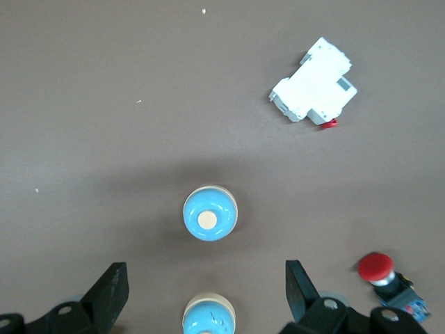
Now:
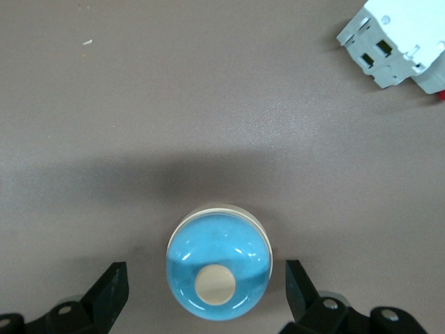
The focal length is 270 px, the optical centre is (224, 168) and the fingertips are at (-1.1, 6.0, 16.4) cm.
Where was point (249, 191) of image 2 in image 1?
[225, 178]
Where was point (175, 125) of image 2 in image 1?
[185, 144]
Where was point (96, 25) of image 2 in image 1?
[143, 92]
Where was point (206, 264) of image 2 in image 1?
[203, 211]
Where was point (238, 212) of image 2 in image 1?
[220, 188]
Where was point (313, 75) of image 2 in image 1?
[257, 116]
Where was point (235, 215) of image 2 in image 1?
[218, 189]
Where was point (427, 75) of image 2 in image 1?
[311, 116]
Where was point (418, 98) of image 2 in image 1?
[311, 127]
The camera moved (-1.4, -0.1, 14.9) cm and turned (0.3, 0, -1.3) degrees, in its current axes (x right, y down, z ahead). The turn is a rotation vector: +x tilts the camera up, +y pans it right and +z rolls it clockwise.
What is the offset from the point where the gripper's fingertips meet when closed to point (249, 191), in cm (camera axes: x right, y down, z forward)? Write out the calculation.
Match in image 1: (225, 178)
Lens distortion: small
Corrected for the turn = (225, 178) rotated by (-0.3, 0, 1.3) degrees = (225, 179)
Shift in x = 225 - 249 = -24 px
Pixels from centre = 225 - 224 = 1 px
Depth = (focal length * move right - pixels from centre * move ahead) / shift = (270 * (-1.4) - 1 * 14.9) / (-24) = (-378 - 14.9) / (-24) = -392.9 / (-24) = 16.4 cm
Right of the camera = (x - centre x) * depth / focal length = (249 - 224) * 16.4 / 270 = 1.5 cm
Down from the camera = (y - centre y) * depth / focal length = (191 - 168) * 16.4 / 270 = 1.4 cm
Offset = (right, down, depth) - fingertips = (1.5, 1.4, 16.4) - (-1.1, 6.0, 16.4) = (2.6, -4.6, 0.0) cm
Would the fingertips close on that exact spot? no
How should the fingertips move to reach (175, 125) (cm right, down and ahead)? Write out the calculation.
Match in image 1: (185, 144)
Lens distortion: small
Corrected for the turn = (185, 144) rotated by (-0.3, 0, 1.3) degrees = (186, 145)
Shift in y = 145 - 125 = 20 px
Pixels from centre = 145 - 168 = -23 px
Depth = (focal length * move down - pixels from centre * move ahead) / shift = (270 * (-0.1) - (-23) * 14.9) / 20 = (-27 - (-342.7)) / 20 = 315.7 / 20 = 15.8 cm
Right of the camera = (x - centre x) * depth / focal length = (175 - 224) * 15.8 / 270 = -2.9 cm
Down from the camera = (y - centre y) * depth / focal length = (125 - 168) * 15.8 / 270 = -2.5 cm
Offset = (right, down, depth) - fingertips = (-2.9, -2.5, 15.8) - (-1.1, 6.0, 16.4) = (-1.8, -8.5, -0.6) cm
Would the fingertips close on that exact spot? no
